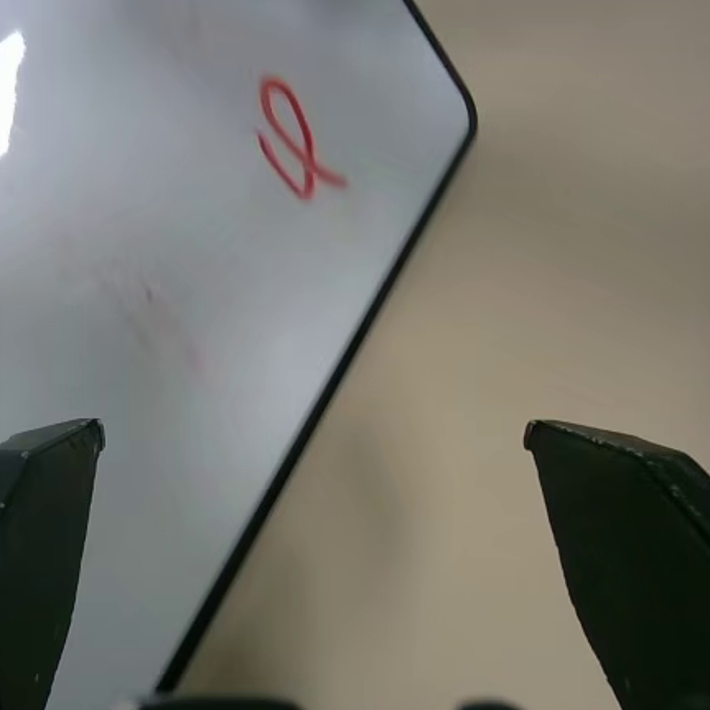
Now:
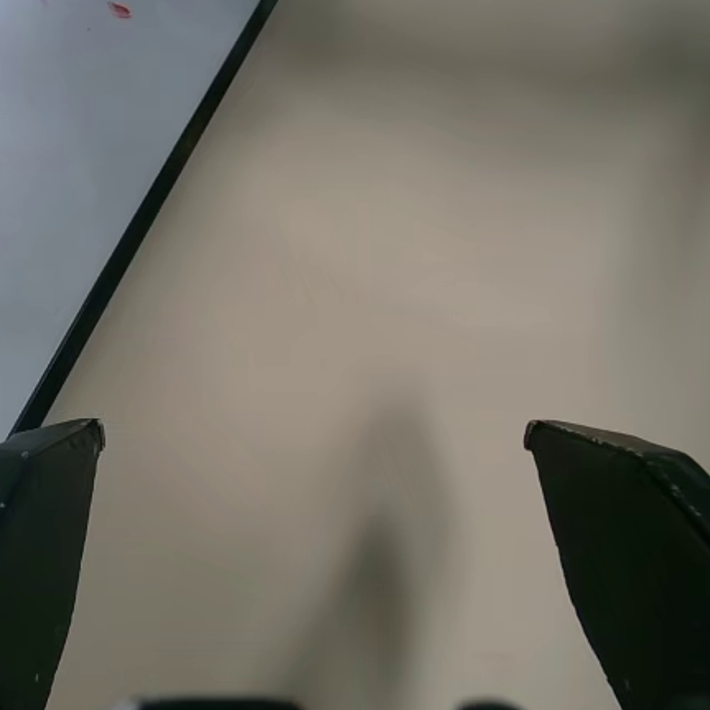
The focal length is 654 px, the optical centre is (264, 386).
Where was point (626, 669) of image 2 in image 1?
on the gripper
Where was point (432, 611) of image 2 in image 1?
out of view
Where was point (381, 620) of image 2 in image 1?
out of view
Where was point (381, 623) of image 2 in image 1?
out of view
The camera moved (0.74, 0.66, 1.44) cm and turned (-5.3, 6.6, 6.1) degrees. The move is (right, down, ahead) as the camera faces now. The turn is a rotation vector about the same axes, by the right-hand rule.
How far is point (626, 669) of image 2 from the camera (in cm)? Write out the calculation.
In image 1: it moves with the camera, so can't triangulate
Depth by eye ≈ 7.6 cm
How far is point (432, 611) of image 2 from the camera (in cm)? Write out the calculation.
In image 1: out of view, so can't triangulate
Depth by eye ≈ 13.9 cm
